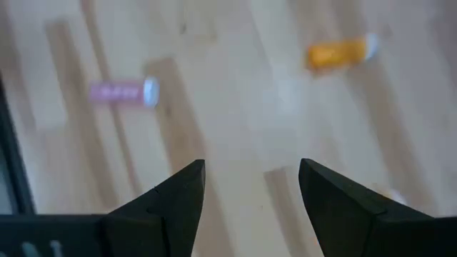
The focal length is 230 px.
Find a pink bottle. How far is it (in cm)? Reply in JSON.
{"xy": [123, 93], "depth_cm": 22.9}
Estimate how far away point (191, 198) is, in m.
0.080
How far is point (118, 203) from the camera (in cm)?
23.4
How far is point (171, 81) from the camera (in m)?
0.246
